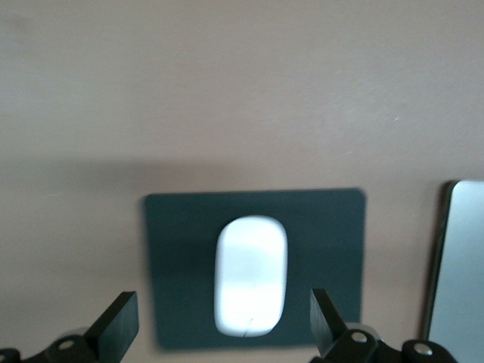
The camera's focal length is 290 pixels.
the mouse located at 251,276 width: 0.067 m
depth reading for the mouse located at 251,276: 0.271 m
